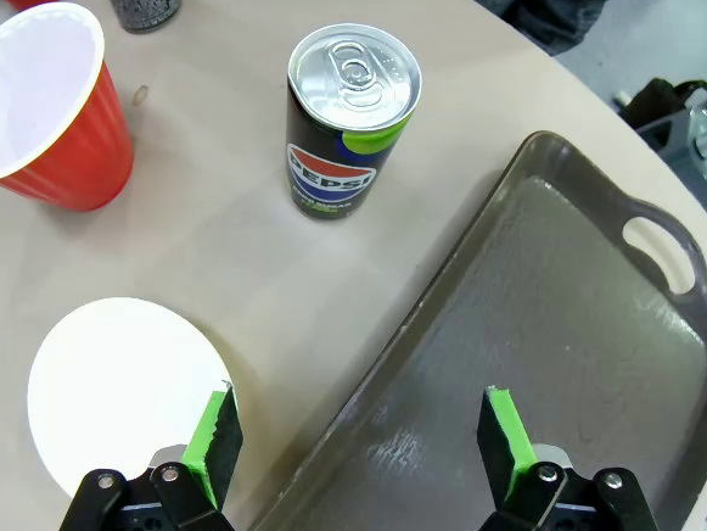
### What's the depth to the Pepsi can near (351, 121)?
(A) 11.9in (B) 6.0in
B

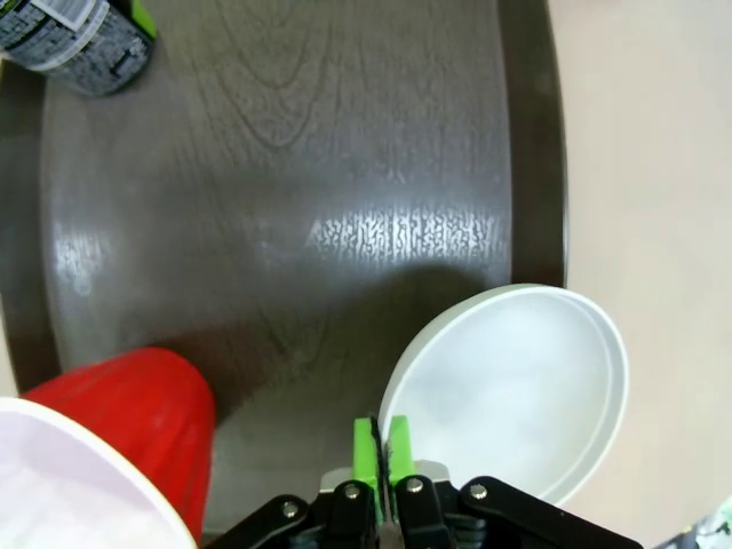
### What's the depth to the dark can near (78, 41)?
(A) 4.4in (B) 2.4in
A

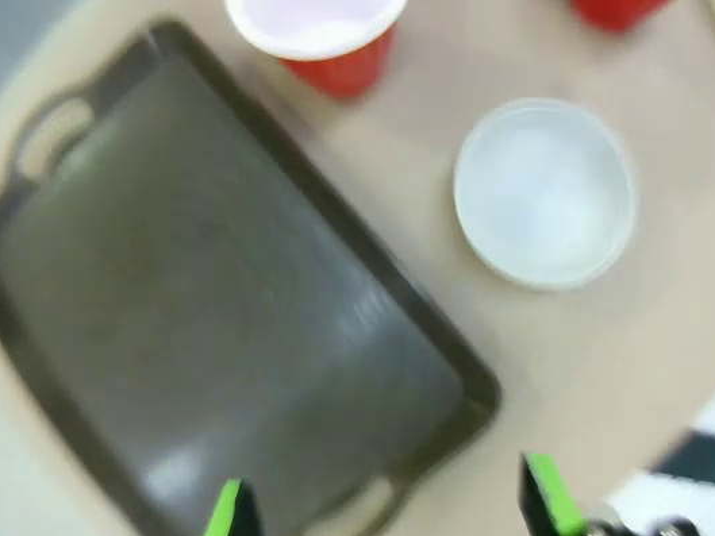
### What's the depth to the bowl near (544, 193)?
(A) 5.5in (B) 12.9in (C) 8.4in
B

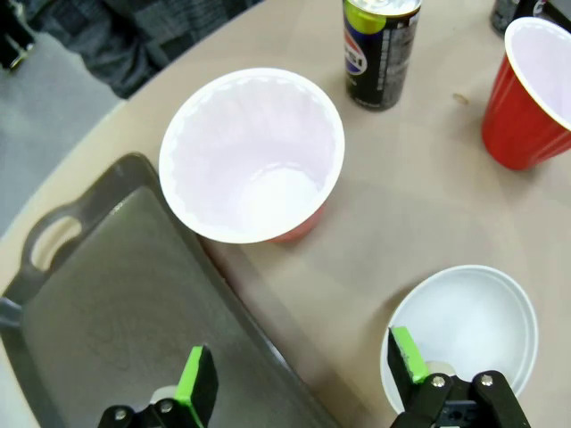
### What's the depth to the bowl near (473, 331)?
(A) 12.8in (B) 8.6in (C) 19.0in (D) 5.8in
B

